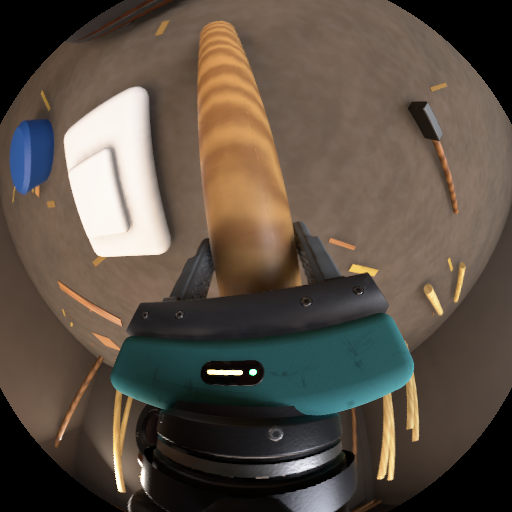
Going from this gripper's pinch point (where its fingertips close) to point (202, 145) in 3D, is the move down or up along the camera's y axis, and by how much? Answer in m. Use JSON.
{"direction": "up", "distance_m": 0.077}

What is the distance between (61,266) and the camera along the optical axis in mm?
490

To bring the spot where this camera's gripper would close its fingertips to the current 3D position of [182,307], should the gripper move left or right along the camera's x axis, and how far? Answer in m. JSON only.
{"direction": "left", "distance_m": 0.029}

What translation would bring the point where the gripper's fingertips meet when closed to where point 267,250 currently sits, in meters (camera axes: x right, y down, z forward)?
(0.010, 0.011, -0.042)

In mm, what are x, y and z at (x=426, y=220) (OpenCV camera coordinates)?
(587, -122, 382)

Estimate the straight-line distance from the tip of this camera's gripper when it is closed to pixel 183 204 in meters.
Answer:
0.300

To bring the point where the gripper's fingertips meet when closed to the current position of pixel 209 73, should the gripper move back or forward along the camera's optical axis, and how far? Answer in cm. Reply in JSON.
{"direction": "back", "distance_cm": 4.8}

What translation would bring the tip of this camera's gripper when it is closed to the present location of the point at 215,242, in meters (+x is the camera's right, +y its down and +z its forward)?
(-0.026, 0.005, -0.032)

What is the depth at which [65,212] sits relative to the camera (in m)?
0.344

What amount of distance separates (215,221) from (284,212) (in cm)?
4.9

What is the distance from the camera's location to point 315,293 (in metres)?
0.060

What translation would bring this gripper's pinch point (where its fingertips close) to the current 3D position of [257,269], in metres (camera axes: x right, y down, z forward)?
(0.003, 0.023, -0.043)

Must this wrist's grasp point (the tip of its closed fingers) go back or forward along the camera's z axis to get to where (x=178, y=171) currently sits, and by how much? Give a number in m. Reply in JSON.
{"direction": "forward", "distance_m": 0.177}

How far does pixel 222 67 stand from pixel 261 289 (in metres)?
0.220

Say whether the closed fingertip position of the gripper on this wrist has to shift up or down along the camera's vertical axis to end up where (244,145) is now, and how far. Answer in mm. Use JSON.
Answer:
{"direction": "up", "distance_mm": 64}

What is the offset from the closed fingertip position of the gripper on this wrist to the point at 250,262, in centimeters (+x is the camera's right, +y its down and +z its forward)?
(-0.1, 1.9, -4.2)

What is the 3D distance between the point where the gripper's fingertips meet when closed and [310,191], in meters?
0.277

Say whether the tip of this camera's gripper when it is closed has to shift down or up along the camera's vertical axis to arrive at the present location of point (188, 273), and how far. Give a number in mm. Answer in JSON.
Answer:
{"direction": "down", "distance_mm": 26}

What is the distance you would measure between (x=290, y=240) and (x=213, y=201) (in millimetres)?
61

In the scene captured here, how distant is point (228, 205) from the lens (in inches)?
4.31
